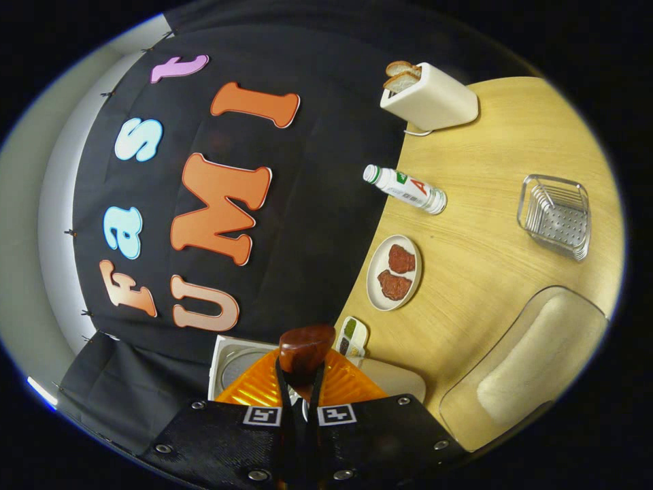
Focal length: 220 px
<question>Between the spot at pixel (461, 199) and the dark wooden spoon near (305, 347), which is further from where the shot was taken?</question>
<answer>spot at pixel (461, 199)</answer>
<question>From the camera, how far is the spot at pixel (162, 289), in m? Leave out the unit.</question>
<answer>0.634</answer>
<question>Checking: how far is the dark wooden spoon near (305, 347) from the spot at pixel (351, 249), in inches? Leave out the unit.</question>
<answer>25.8</answer>
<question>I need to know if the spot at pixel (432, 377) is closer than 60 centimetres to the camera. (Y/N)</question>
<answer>Y</answer>
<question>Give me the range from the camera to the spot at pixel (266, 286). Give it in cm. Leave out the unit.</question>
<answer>72.7</answer>
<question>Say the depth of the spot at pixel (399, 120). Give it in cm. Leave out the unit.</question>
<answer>61.1</answer>
